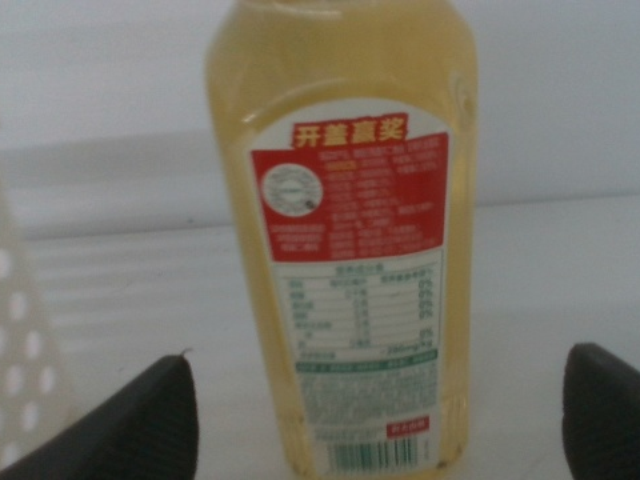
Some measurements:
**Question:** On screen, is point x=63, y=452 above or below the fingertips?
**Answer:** Below.

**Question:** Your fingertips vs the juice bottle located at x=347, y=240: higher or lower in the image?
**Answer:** Lower.

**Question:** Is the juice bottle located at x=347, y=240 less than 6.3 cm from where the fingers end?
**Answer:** Yep.

